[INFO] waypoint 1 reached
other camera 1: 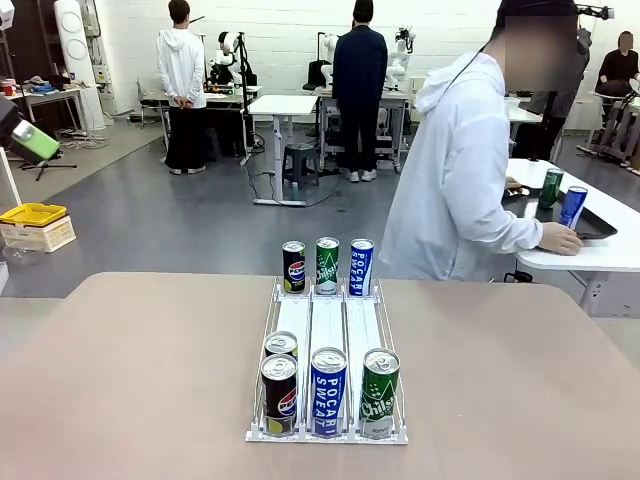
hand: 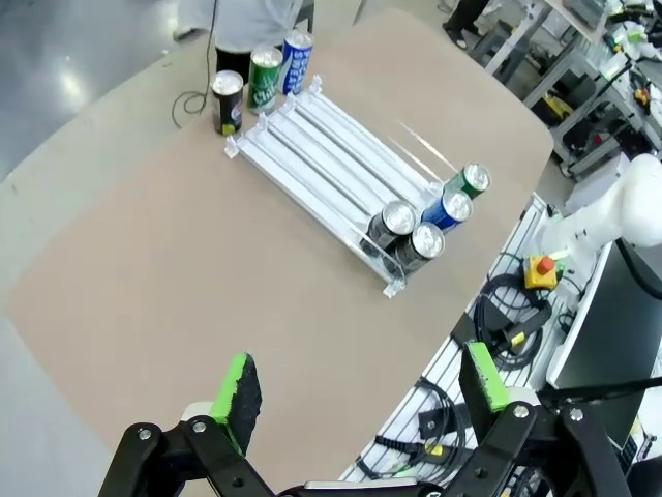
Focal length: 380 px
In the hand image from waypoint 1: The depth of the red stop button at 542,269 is 793 millimeters.
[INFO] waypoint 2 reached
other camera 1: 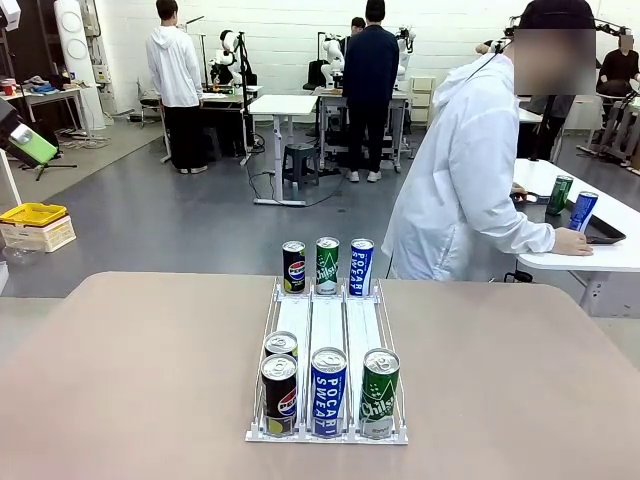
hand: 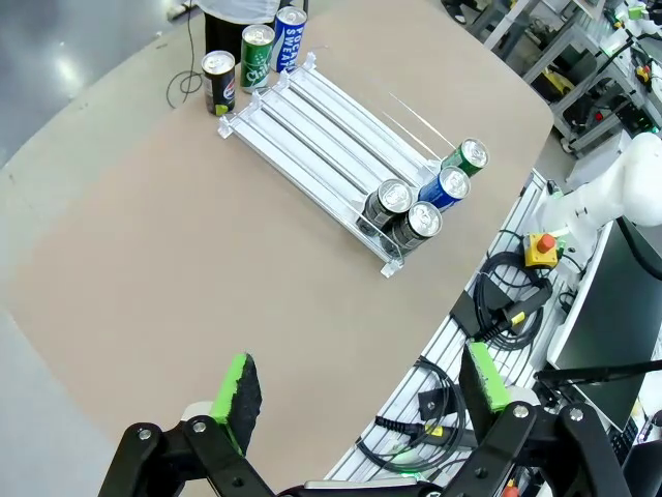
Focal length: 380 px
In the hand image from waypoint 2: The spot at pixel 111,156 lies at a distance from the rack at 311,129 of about 1232 millimeters.
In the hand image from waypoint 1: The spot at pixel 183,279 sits 540 millimeters from the camera.
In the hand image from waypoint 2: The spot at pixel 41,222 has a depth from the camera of 1267 millimeters.
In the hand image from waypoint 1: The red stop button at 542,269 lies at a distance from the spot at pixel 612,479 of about 849 millimeters.
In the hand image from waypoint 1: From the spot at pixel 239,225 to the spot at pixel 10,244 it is 1410 millimeters.
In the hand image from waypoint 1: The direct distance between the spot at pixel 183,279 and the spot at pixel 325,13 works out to 2276 millimeters.
